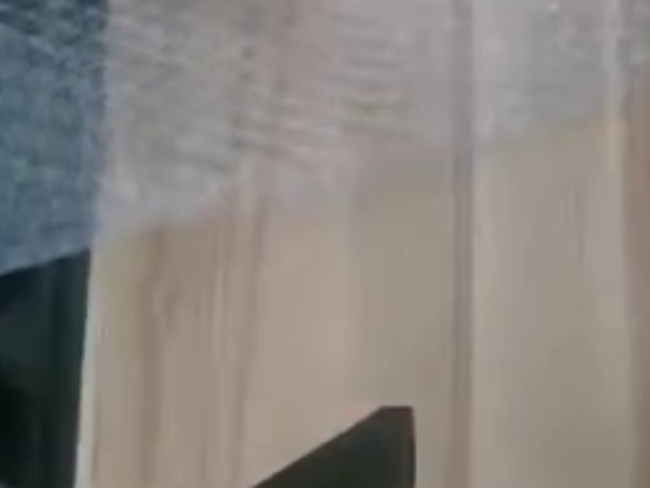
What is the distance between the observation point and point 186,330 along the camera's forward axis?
0.30 m

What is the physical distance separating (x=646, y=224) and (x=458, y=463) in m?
0.10

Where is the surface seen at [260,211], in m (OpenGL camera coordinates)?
(-0.020, 0.011, -0.301)

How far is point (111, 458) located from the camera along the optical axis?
305mm

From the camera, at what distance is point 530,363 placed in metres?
0.25

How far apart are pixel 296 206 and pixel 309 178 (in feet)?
0.04

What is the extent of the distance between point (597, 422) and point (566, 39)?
0.13 metres

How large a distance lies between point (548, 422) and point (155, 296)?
145 mm

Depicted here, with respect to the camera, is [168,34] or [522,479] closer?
[522,479]

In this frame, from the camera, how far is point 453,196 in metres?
0.28

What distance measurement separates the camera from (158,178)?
0.32 metres

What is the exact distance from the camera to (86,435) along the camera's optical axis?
31.1 cm

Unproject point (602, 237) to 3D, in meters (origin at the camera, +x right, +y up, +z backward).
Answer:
(0.087, 0.002, -0.253)

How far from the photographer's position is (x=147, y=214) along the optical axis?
31.9 cm

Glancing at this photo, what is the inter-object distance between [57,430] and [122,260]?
2.48 inches

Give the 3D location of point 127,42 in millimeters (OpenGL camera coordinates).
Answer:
(-70, 74, -336)

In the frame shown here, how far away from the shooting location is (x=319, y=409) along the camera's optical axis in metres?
0.28

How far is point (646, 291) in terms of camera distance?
24.4 cm
